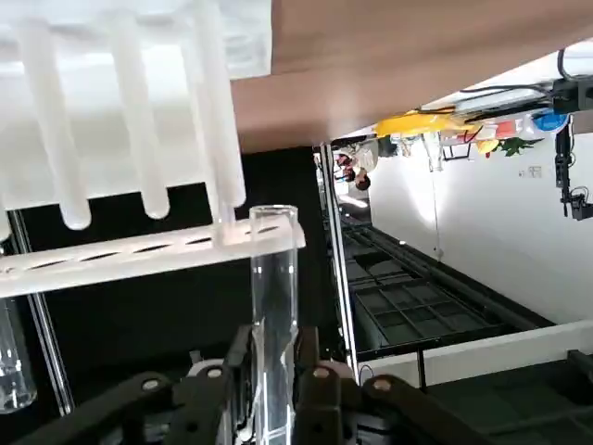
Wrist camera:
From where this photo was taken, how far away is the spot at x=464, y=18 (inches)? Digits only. 7
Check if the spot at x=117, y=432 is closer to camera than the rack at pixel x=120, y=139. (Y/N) Y.
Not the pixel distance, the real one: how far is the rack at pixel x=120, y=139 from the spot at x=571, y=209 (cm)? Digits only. 141
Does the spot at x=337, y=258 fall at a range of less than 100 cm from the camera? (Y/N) N.
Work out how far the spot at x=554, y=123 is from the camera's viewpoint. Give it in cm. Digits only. 77
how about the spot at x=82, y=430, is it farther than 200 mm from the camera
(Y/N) N.
